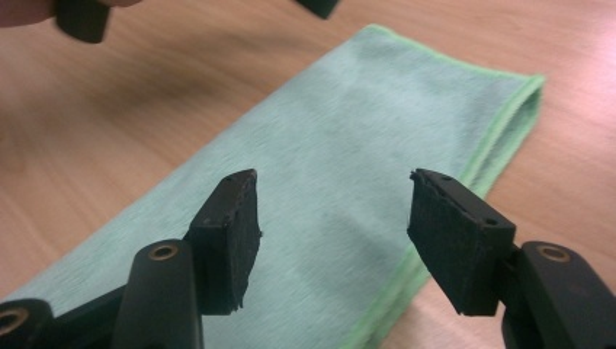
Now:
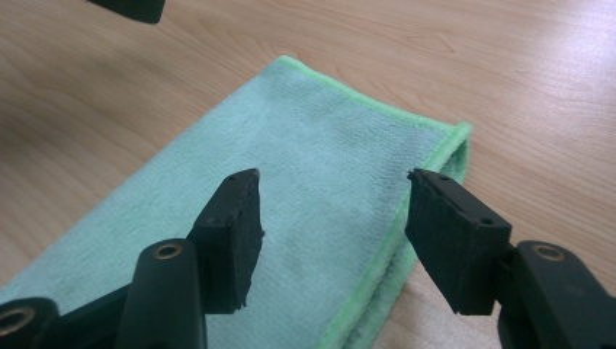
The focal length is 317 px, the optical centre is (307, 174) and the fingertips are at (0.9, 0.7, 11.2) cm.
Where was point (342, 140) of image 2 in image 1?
[428, 89]
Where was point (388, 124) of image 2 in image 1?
[468, 77]
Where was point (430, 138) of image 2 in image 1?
[508, 85]
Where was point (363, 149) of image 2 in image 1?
[447, 95]
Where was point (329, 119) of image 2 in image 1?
[415, 73]
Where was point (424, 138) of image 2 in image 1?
[502, 86]
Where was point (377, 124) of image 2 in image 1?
[458, 77]
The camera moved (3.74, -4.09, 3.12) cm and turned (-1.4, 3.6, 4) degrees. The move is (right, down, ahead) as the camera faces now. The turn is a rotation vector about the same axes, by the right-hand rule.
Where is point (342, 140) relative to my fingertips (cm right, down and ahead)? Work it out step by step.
In image 1: (428, 89)
Lens distortion: small
Corrected for the turn = (428, 89) rotated by (1.4, -3.6, -4) degrees = (400, 75)
Shift in y = 75 - 140 = -65 px
Pixels from centre = 75 - 174 = -99 px
Depth = (focal length * move down - pixels from centre * move ahead) / shift = (317 * (-4.09) - (-99) * 3.12) / (-65) = (-1296.53 - (-308.88)) / (-65) = -987.65 / (-65) = 15.2 cm
Right of the camera = (x - centre x) * depth / focal length = (342 - 307) * 15.2 / 317 = 1.7 cm
Down from the camera = (y - centre y) * depth / focal length = (140 - 174) * 15.2 / 317 = -1.6 cm
From the fingertips = (right, down, depth) - fingertips = (1.7, -1.6, 15.2) - (0.9, 0.7, 11.2) = (0.8, -2.3, 4.0) cm
If I closed now, would that point be between the fingertips? no
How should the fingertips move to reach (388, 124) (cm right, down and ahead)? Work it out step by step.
In image 1: (468, 77)
Lens distortion: small
Corrected for the turn = (468, 77) rotated by (1.4, -3.6, -4) degrees = (438, 61)
Shift in y = 61 - 124 = -63 px
Pixels from centre = 61 - 174 = -113 px
Depth = (focal length * move down - pixels from centre * move ahead) / shift = (317 * (-4.09) - (-113) * 3.12) / (-63) = (-1296.53 - (-352.56)) / (-63) = -943.97 / (-63) = 15.0 cm
Right of the camera = (x - centre x) * depth / focal length = (388 - 307) * 15.0 / 317 = 3.8 cm
Down from the camera = (y - centre y) * depth / focal length = (124 - 174) * 15.0 / 317 = -2.4 cm
From the fingertips = (right, down, depth) - fingertips = (3.8, -2.4, 15.0) - (0.9, 0.7, 11.2) = (2.9, -3.1, 3.8) cm
If I closed now, would that point be between the fingertips? no
